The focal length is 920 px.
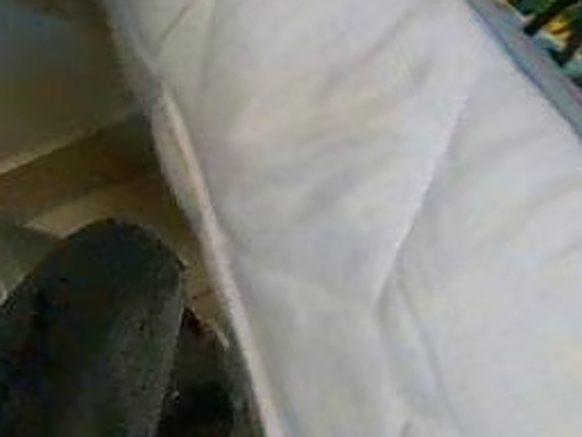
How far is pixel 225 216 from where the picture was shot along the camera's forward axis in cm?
31.9

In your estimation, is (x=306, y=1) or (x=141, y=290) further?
(x=306, y=1)

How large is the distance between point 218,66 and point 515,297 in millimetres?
139

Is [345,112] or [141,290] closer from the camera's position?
[141,290]

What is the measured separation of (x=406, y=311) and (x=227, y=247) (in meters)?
0.079

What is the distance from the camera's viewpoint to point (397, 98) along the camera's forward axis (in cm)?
28.6

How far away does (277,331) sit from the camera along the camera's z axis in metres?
0.295

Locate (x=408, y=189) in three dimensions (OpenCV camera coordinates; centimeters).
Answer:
(3.6, -0.9, 27.4)

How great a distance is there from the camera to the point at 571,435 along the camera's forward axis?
0.231 metres

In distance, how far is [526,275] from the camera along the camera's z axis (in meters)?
0.250

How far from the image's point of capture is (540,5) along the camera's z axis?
0.276 m

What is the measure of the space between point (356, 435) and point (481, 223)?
0.072 meters

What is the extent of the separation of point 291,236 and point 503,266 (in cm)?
7.2

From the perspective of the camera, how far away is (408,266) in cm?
26.6

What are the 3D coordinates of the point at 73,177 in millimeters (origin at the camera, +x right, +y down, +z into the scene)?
(-215, -41, 946)

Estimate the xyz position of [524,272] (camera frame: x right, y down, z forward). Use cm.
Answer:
(6.5, 1.5, 25.1)

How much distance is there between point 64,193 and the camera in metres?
0.964

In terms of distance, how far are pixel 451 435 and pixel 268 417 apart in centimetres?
7.3

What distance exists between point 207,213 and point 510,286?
12.0 centimetres

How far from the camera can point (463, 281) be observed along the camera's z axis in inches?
10.11
